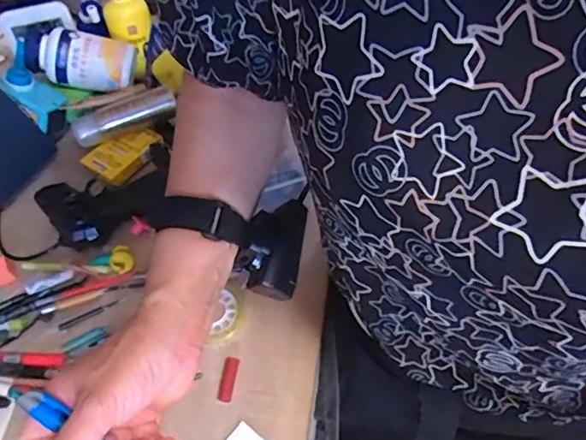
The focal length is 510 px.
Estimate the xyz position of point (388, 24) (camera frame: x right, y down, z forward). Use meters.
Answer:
(0.035, -0.071, 0.186)

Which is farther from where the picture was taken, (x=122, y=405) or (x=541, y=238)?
(x=122, y=405)

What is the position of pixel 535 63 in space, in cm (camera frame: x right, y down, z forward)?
(8.4, -5.4, 17.7)

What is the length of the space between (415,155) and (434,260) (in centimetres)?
5.0

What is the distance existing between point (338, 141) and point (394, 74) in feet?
0.12

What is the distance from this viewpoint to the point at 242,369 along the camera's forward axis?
0.47m

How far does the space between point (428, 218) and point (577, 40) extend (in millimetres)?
79

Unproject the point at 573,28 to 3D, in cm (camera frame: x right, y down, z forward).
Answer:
(9.1, -6.2, 16.7)

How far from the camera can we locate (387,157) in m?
0.21

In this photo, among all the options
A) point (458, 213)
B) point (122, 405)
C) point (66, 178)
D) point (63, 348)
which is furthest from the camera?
point (66, 178)

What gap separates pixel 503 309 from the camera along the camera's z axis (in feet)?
0.72

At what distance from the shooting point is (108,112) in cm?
60.5

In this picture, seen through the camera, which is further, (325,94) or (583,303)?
(325,94)

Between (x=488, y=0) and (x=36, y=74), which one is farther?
(x=36, y=74)

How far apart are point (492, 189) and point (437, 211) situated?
0.02 metres

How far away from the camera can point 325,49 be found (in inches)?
8.13

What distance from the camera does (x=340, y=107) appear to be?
0.690 feet

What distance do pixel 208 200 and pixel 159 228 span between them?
0.04 meters

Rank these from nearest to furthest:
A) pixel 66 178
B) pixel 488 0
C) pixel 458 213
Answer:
pixel 488 0
pixel 458 213
pixel 66 178

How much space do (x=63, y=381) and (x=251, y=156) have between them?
0.625 ft

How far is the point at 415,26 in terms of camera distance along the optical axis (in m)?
0.18

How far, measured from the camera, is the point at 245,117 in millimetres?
369

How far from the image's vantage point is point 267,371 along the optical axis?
46.5 centimetres
